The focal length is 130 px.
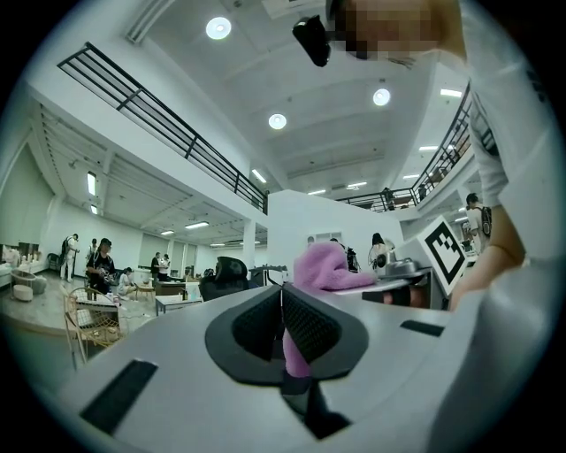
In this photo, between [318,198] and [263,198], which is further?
[263,198]

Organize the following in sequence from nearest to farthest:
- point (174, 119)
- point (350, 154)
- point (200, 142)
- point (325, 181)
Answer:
point (174, 119) → point (200, 142) → point (350, 154) → point (325, 181)

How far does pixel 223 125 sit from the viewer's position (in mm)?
3108

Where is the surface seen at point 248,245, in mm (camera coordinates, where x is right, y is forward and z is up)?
(-874, 3390, -603)

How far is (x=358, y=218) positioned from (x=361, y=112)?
382.1 cm

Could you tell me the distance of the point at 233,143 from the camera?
11.895 ft

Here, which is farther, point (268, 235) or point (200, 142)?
point (268, 235)

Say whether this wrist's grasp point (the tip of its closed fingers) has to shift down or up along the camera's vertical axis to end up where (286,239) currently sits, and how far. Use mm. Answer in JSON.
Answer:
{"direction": "down", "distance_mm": 442}

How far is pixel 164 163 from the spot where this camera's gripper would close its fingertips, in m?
2.43

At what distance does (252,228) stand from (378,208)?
505.5 centimetres

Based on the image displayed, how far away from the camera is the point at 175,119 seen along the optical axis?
5.637 ft

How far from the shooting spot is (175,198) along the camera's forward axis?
2.65 metres

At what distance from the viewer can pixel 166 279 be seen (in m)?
4.29

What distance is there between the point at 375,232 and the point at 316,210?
5.804ft

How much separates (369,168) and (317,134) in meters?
3.86

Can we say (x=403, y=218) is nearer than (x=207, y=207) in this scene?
No

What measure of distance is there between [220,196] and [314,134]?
14.206 feet

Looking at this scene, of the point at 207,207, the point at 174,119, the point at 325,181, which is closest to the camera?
the point at 174,119

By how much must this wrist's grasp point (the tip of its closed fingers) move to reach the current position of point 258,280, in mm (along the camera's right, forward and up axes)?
(-461, 2386, -1110)

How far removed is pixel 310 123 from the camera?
13.423 feet

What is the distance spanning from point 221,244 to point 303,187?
5.73 metres

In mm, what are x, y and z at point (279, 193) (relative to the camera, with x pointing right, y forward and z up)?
(-87, 4599, 1028)

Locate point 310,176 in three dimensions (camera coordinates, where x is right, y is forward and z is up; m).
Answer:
(1.628, 7.063, 2.556)

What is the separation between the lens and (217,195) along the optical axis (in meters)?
2.50

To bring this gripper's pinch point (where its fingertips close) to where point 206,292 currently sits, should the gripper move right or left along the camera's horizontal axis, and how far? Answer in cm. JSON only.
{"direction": "left", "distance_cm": 42.0}

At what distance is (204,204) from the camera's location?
120.73 inches

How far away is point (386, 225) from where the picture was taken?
308.8cm
